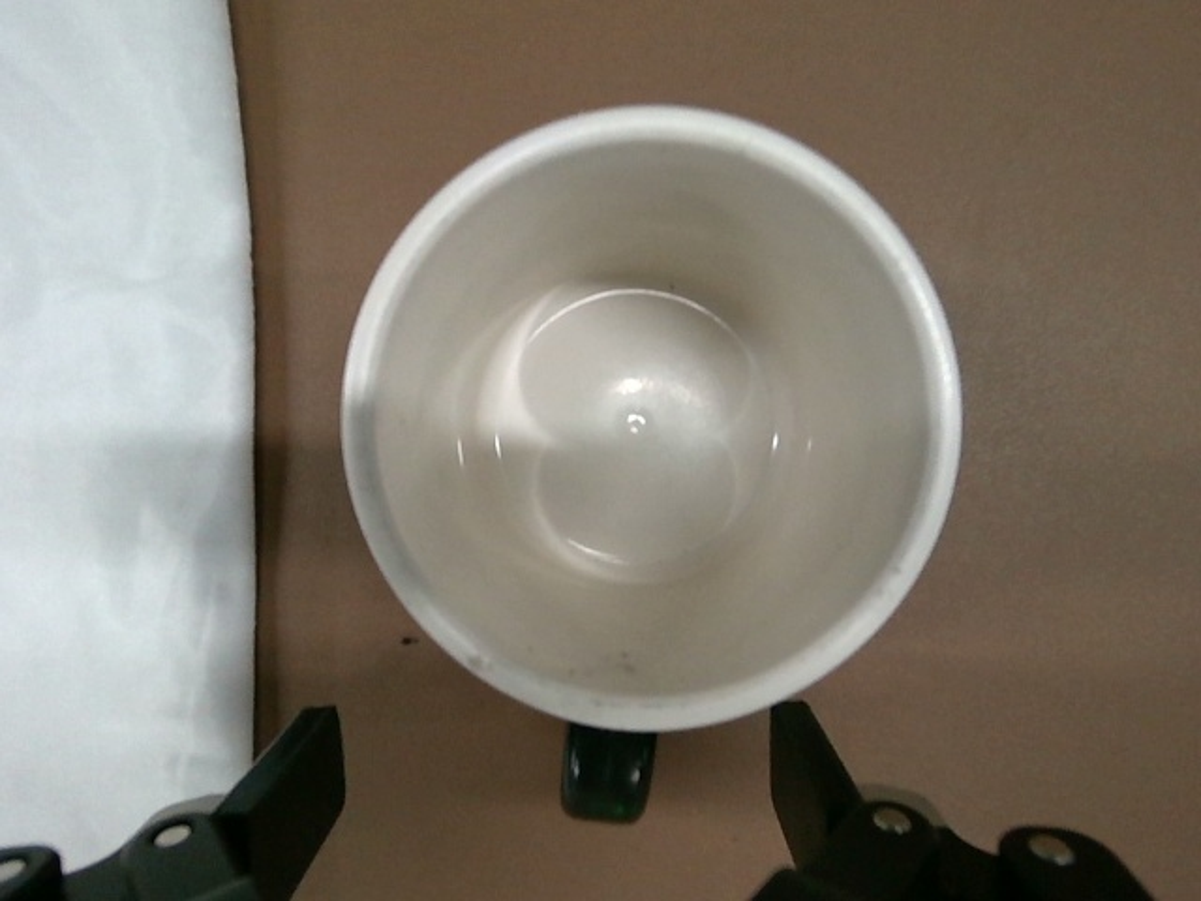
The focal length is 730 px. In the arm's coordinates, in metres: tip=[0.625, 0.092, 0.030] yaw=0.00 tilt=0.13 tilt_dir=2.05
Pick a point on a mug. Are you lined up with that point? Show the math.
Mug: pixel (652, 383)
Where the gripper would land: (557, 717)
Error right in the image ≈ 0.023 m
Error up in the image ≈ 0.077 m
Image right, in the arm's axes = (cos(yaw), sin(yaw)) = (cos(0.00), sin(0.00)) = (1.000, 0.000)
Image up, in the arm's axes = (-sin(yaw), cos(yaw)) = (0.000, 1.000)
Move = error right × image right + error up × image up = 0.023 × (1.000, 0.000) + 0.077 × (0.000, 1.000) = (0.023, 0.077) m
Goal = tip + move = (0.625, 0.092) + (0.023, 0.077) = (0.648, 0.169) m
Distance to move = √(0.023² + 0.077²) = 0.080 m
Lined up (within 0.02 m)? 0.080 ≥ 0.02, so no
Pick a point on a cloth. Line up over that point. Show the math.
Cloth: pixel (126, 318)
Where the gripper would land: (557, 717)
Error right in the image ≈ -0.117 m
Error up in the image ≈ 0.098 m
Image right, in the arm's axes = (cos(yaw), sin(yaw)) = (cos(0.00), sin(0.00)) = (1.000, 0.000)
Image up, in the arm's axes = (-sin(yaw), cos(yaw)) = (0.000, 1.000)
Move = error right × image right + error up × image up = -0.117 × (1.000, 0.000) + 0.098 × (0.000, 1.000) = (-0.117, 0.098) m
Goal = tip + move = (0.625, 0.092) + (-0.117, 0.098) = (0.508, 0.190) m
Distance to move = √((-0.117)² + 0.098²) = 0.153 m
Lined up before the move (within 0.02 m)? 0.153 ≥ 0.02, so no
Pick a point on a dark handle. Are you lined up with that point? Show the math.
Dark handle: pixel (607, 764)
Where the gripper would land: (557, 717)
Error right in the image ≈ 0.013 m
Error up in the image ≈ 0.002 m
Image right, in the arm's axes = (cos(yaw), sin(yaw)) = (cos(0.00), sin(0.00)) = (1.000, 0.000)
Image up, in the arm's axes = (-sin(yaw), cos(yaw)) = (0.000, 1.000)
Move = error right × image right + error up × image up = 0.013 × (1.000, 0.000) + 0.002 × (0.000, 1.000) = (0.013, 0.002) m
Goal = tip + move = (0.625, 0.092) + (0.013, 0.002) = (0.638, 0.094) m
Distance to move = √(0.013² + 0.002²) = 0.013 m
Lined up (within 0.02 m)? 0.013 < 0.02, so yes
